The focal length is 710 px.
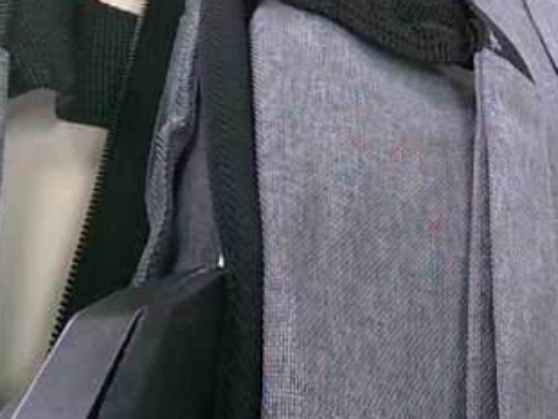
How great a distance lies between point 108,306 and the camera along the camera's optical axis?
0.08 metres

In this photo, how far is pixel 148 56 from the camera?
153mm

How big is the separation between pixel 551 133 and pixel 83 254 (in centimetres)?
10.9

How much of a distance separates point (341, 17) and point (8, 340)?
81 mm

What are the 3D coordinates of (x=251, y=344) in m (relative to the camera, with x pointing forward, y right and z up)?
(0.090, -0.003, -0.017)

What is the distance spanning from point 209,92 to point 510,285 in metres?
0.06

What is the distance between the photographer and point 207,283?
9.0cm

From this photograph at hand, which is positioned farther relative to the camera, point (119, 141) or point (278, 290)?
point (119, 141)

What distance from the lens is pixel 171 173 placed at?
121 millimetres

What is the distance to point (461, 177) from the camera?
12.8 cm

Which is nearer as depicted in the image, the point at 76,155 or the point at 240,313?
the point at 240,313

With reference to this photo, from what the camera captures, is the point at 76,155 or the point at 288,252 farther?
the point at 76,155

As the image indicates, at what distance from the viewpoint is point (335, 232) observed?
4.25 inches

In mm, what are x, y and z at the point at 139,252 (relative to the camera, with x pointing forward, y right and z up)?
(121, -23, -7)

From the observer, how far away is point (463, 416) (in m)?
0.10

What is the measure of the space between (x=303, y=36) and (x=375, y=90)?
1.6 centimetres

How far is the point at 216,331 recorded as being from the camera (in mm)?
90

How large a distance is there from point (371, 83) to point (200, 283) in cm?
5.9

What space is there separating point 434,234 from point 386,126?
2.3 cm

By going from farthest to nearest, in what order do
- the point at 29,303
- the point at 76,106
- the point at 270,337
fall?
1. the point at 76,106
2. the point at 29,303
3. the point at 270,337

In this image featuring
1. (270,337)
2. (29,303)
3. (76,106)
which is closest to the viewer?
(270,337)

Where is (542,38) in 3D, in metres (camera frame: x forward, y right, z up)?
(0.206, 0.079, 0.051)

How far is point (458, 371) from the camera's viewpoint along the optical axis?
10.2 cm
